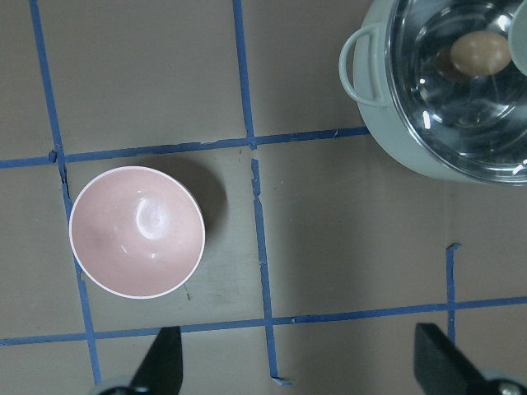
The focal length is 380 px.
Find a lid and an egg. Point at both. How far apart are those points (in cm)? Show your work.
Lid: pixel (458, 88), depth ≈ 40.7 cm
Egg: pixel (480, 53), depth ≈ 36.7 cm
Difference in the image plane ≈ 2.3 cm
Depth difference = 40.7 - 36.7 = 4.0 cm
Straight-line distance = √(difference in the image plane² + depth difference²) = √(2.3² + 4.0²) = 4.6 cm
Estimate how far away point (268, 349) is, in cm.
50.9
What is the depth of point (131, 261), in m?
0.48
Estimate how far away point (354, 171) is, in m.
0.47
